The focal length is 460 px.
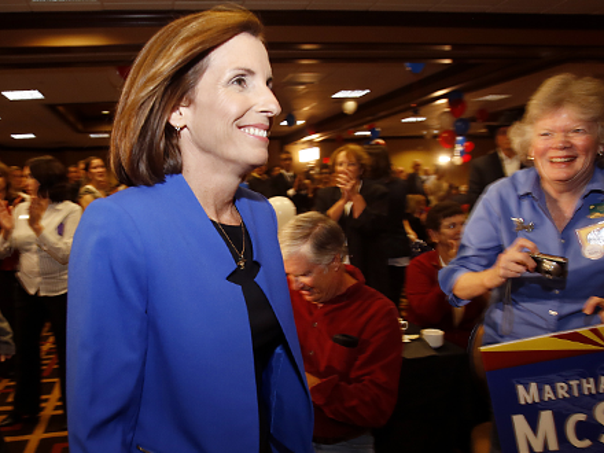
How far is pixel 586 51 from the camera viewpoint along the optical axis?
6.38m

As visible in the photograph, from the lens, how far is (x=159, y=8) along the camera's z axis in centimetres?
540

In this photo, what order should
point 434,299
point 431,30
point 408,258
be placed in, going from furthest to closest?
point 431,30
point 408,258
point 434,299

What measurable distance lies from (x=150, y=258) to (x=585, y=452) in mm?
1090

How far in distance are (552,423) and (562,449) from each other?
6 centimetres

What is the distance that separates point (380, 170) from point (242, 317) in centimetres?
329

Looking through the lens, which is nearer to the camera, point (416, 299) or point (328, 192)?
point (416, 299)

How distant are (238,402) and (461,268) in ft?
3.10

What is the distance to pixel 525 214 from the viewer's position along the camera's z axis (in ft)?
4.44

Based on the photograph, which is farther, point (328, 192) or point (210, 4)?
point (210, 4)

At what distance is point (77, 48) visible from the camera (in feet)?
17.9

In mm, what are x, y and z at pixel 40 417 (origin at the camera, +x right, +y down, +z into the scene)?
(-1838, 1347, 3286)

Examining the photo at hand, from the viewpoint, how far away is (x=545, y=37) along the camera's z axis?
638cm

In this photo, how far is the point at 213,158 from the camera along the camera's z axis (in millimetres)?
847

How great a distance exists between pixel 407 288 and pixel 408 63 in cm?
487

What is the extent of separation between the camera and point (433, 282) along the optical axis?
260 centimetres

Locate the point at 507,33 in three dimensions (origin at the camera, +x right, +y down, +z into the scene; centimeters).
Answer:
(284, -267, 629)

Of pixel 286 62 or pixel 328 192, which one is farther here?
pixel 286 62

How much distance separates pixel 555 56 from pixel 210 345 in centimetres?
730

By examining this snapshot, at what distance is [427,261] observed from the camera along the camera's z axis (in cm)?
265

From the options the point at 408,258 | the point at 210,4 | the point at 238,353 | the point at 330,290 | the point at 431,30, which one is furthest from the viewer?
the point at 431,30

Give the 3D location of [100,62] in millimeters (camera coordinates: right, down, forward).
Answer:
(-2419, -1976, 5603)

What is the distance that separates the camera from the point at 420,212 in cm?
630
